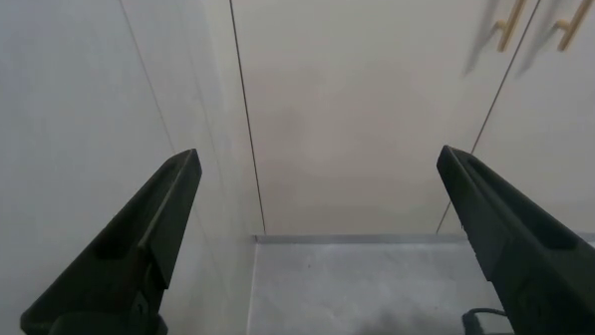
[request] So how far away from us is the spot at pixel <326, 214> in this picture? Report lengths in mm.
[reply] About 660 millimetres from the camera.
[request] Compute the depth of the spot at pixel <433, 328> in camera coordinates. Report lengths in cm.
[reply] 69 centimetres.
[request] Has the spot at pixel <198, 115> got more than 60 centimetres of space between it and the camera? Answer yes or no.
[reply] No.
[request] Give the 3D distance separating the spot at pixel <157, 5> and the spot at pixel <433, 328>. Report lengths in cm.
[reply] I'd say 76 centimetres.
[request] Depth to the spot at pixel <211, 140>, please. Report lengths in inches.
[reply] Maybe 16 inches.
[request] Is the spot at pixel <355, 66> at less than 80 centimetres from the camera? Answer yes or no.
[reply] Yes.
